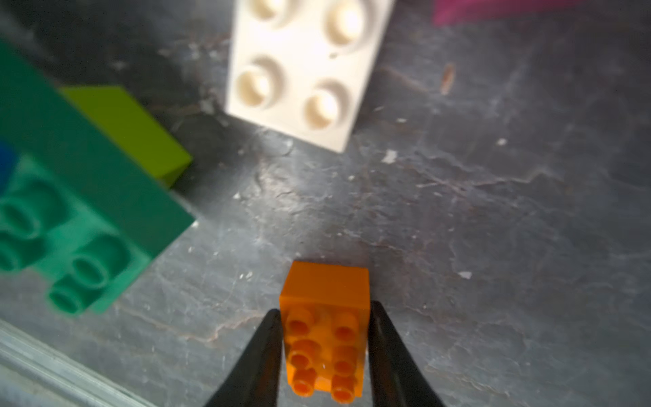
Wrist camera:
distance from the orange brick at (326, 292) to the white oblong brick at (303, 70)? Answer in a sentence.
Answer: Between the orange brick at (326, 292) and the white oblong brick at (303, 70), the distance is 6.7 centimeters.
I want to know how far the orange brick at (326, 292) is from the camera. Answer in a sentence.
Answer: The image puts the orange brick at (326, 292) at a depth of 8.3 centimeters.
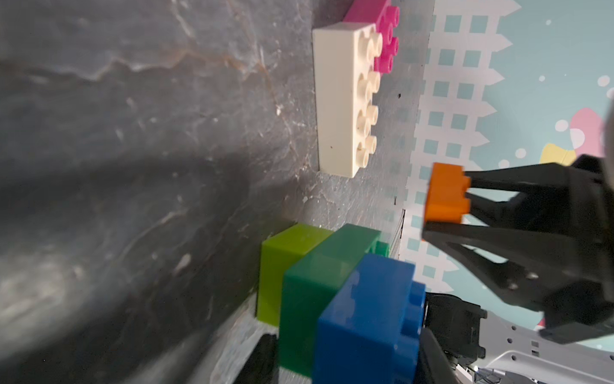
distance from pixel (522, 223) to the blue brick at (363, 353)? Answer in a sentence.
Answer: Between pixel (522, 223) and the blue brick at (363, 353), the distance is 17.9 centimeters.
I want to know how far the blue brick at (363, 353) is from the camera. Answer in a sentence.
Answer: The image puts the blue brick at (363, 353) at a depth of 7.6 centimeters.
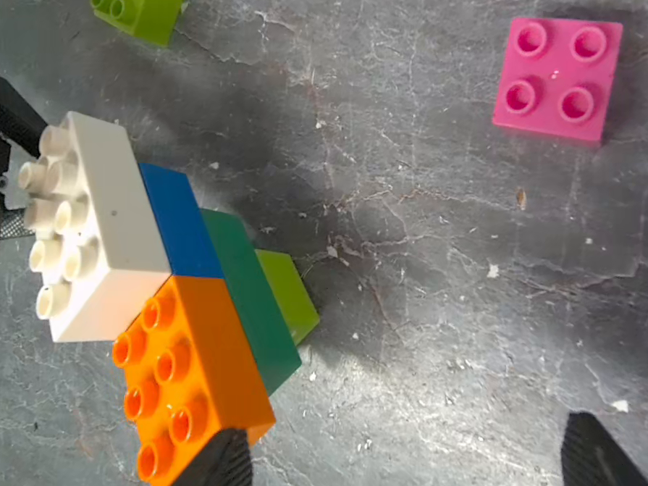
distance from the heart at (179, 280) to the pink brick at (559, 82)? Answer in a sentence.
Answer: Between the heart at (179, 280) and the pink brick at (559, 82), the distance is 12.3 centimeters.
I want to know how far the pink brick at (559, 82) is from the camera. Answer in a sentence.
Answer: The image puts the pink brick at (559, 82) at a depth of 13.0 centimeters.
